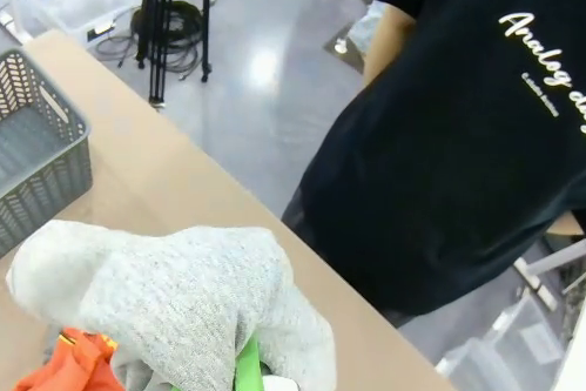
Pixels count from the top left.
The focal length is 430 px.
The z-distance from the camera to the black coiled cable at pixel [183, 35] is 1.848 m.
